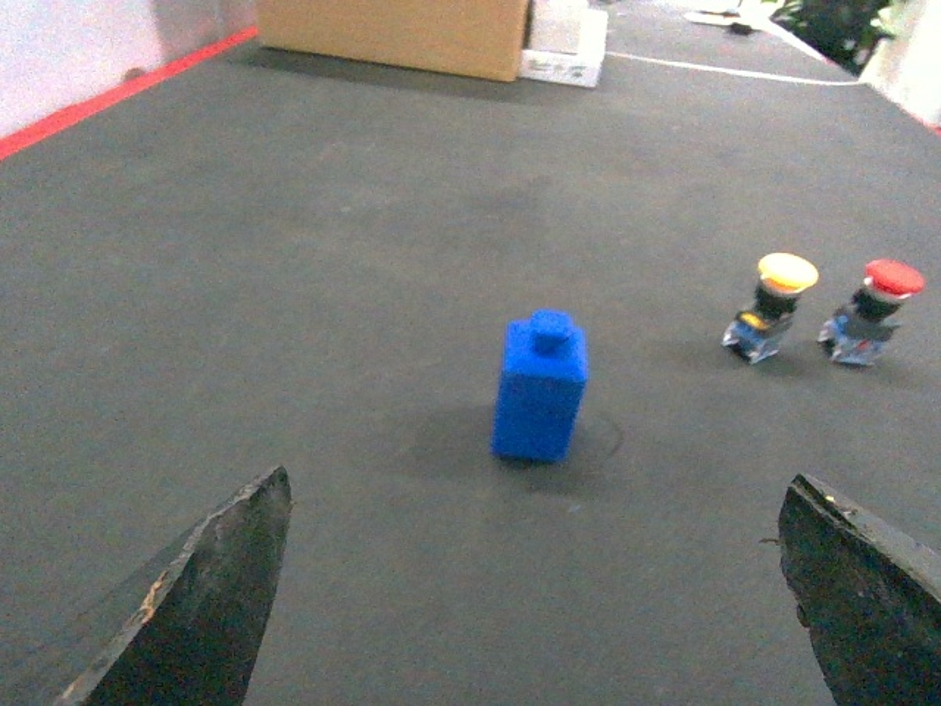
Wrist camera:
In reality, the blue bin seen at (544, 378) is 45 millimetres wide.
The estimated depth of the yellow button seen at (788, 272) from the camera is 418 millimetres.
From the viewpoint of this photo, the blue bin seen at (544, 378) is 323 millimetres away.
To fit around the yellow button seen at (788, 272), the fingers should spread 40 millimetres.
